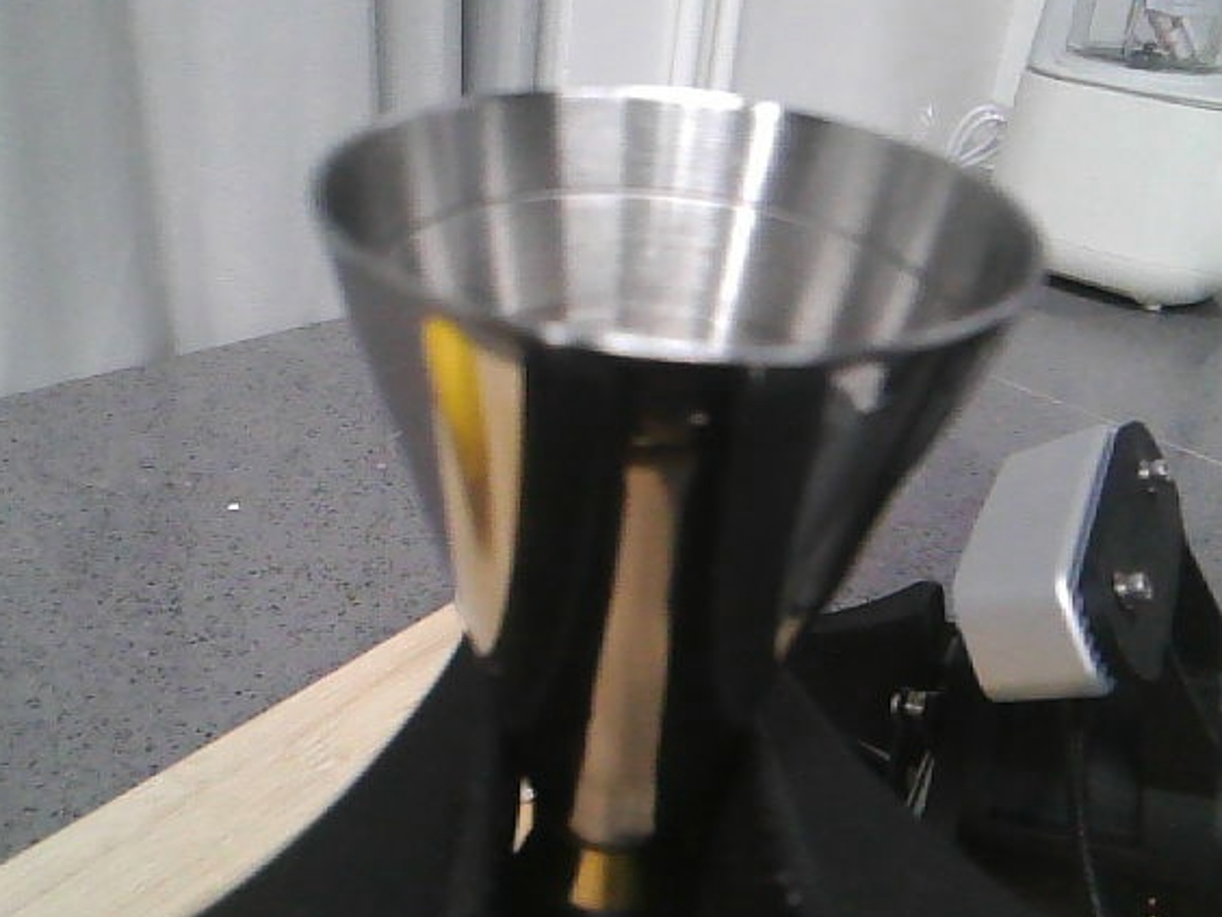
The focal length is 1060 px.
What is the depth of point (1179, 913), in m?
0.22
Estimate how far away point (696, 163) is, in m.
0.10
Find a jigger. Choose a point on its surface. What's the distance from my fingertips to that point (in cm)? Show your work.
Where the fingertips would meet: at (612, 684), depth ~ 11.6 cm
Jigger: at (670, 326), depth ~ 10.7 cm
Forward = object depth - fingertip depth = 10.7 - 11.6 = -0.9 cm
Right of the fingertips ~ 0.6 cm
Down from the fingertips ~ -3.9 cm
Total distance = sqrt(forward**2 + right**2 + down**2) = sqrt((-0.9)**2 + 0.6**2 + (-3.9)**2) = 4.0 cm
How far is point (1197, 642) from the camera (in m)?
0.24
